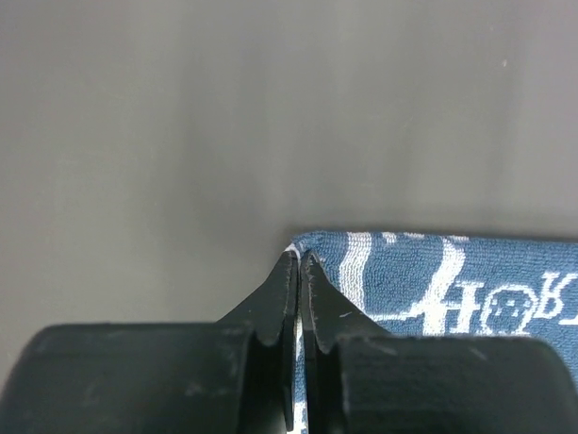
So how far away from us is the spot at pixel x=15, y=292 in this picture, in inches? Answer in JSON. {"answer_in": 5.7}
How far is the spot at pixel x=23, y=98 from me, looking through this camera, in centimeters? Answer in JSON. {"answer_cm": 13.3}
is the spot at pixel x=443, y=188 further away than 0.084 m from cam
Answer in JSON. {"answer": true}
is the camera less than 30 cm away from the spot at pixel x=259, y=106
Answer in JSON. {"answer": true}
